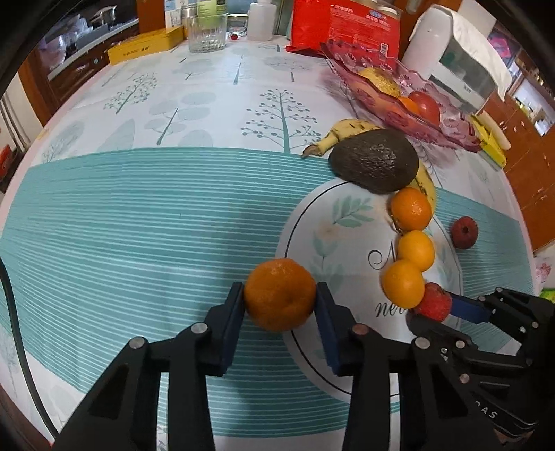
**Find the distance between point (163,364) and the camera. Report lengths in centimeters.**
6.2 centimeters

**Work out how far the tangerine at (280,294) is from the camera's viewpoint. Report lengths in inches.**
3.9 inches

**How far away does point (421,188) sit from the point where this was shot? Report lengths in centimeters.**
16.9 centimeters

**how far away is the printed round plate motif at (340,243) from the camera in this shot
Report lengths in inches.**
6.2 inches

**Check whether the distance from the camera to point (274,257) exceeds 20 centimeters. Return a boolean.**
false

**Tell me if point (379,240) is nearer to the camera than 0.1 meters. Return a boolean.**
false

